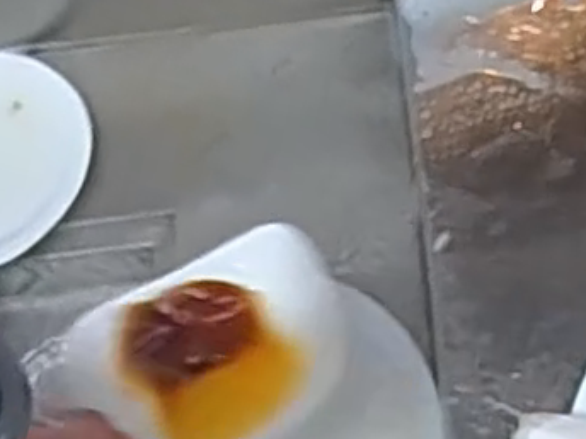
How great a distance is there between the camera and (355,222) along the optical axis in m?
0.842

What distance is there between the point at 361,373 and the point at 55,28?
0.414 metres

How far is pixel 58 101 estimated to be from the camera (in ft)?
2.913

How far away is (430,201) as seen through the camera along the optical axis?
61.6 centimetres

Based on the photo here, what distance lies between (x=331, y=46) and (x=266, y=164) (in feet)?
0.341

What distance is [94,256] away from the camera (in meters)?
0.864

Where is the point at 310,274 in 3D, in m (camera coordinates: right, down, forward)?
(0.011, 0.030, 0.623)

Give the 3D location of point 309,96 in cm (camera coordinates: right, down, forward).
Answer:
(1.3, -9.6, 86.1)

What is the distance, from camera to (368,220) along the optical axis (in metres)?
0.840

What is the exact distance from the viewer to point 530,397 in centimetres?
56.6

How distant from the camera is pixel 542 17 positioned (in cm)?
65.7

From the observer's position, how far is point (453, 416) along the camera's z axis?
1.857ft

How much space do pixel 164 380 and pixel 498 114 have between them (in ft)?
0.787

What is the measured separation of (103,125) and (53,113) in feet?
0.144

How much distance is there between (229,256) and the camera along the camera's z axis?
628 millimetres

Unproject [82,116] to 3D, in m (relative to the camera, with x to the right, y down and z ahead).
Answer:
(-0.160, -0.081, 0.881)
